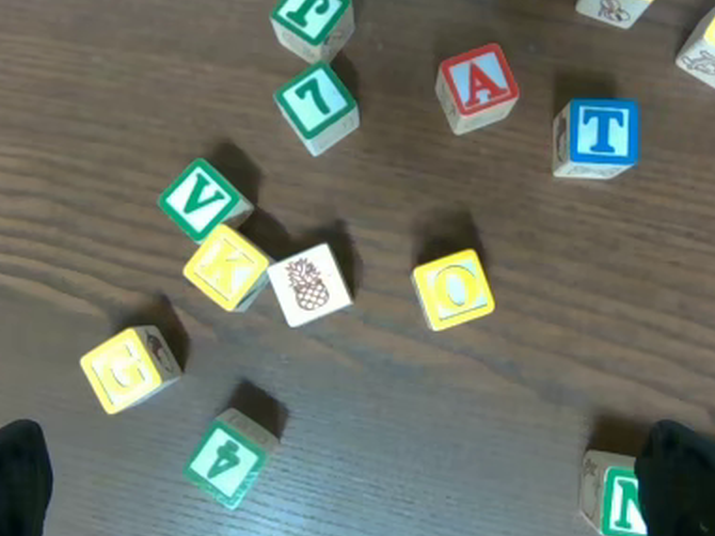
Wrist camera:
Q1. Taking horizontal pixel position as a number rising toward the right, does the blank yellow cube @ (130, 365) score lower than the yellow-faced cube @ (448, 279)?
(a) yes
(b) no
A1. a

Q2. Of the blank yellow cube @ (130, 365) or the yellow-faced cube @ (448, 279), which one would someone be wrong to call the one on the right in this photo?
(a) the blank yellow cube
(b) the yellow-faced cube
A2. a

